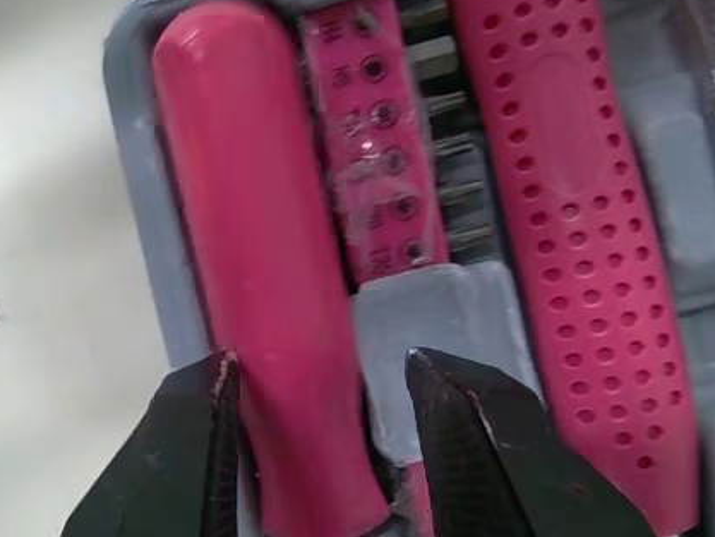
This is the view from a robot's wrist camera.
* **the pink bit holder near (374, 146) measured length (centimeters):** 4.7
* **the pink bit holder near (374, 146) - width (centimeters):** 1.7
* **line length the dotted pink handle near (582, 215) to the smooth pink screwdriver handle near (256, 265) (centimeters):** 5.5
